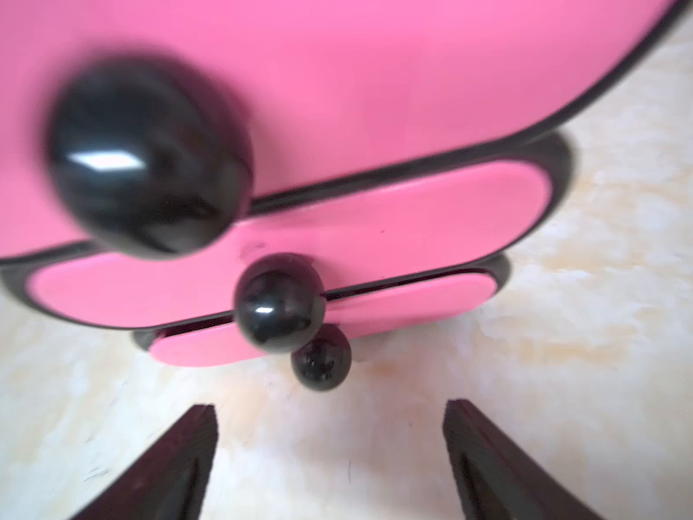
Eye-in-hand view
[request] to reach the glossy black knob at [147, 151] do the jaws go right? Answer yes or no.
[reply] no
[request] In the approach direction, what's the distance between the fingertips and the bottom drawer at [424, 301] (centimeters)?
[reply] Roughly 5.1 centimeters.
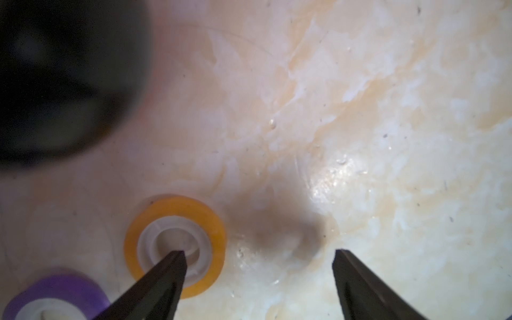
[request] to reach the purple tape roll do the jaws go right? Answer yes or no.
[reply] no
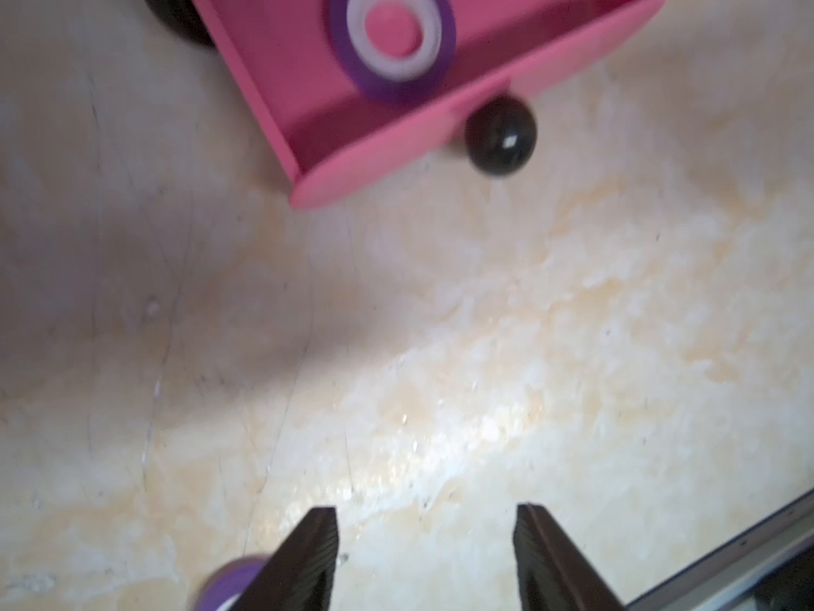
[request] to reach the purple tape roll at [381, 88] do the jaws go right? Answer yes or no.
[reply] no
